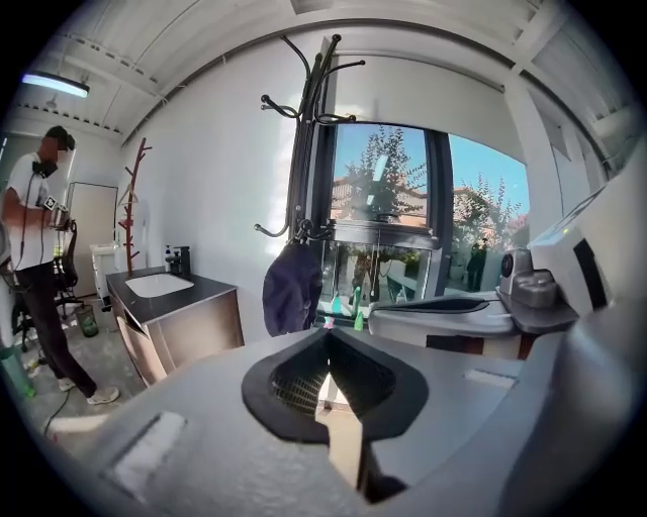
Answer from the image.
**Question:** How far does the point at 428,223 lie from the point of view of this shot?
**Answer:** 77.5 cm

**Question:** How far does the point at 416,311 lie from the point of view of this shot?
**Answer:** 8.5 cm

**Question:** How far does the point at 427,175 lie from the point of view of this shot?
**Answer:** 74.5 cm

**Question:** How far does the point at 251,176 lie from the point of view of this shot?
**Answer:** 63.1 cm

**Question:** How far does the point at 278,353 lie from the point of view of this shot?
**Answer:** 7.3 cm

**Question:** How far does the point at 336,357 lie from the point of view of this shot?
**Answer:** 9.4 cm

